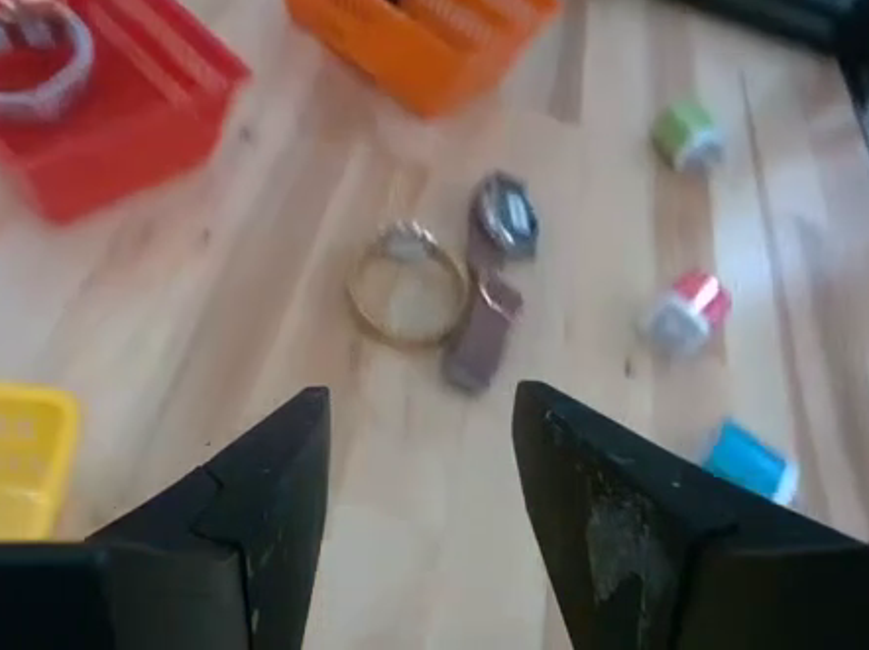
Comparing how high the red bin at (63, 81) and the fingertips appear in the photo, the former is higher.
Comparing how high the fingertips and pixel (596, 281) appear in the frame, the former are lower.
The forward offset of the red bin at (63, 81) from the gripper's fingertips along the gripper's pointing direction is 23.2 centimetres.
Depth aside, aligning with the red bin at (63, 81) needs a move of 16.3 centimetres to the left and 5.2 centimetres up.
